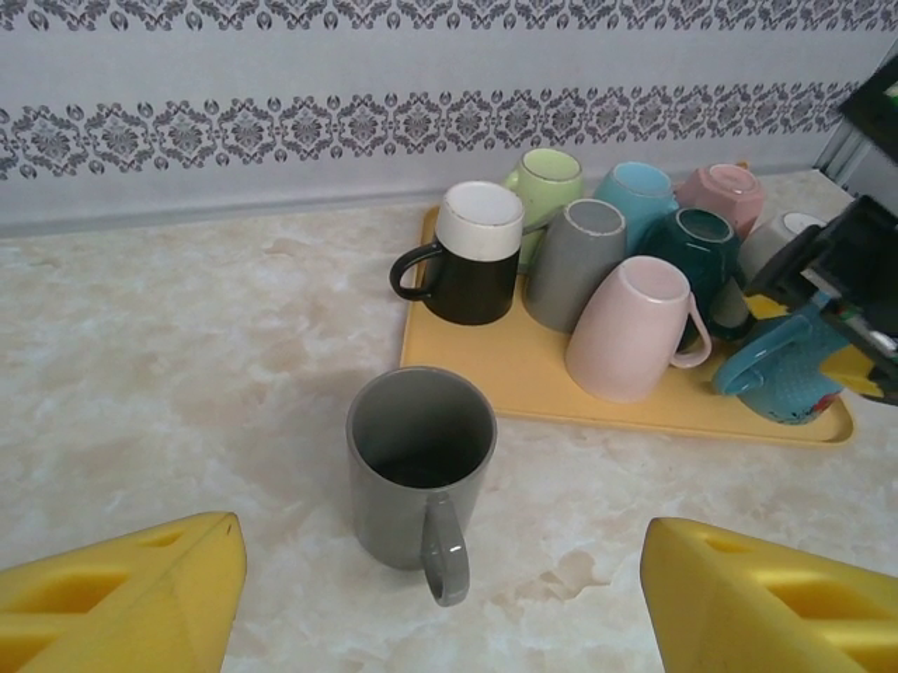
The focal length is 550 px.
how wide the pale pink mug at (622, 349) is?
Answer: 0.114 meters
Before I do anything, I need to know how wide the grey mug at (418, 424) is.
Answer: 0.066 meters
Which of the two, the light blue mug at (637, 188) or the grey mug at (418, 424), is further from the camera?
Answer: the light blue mug
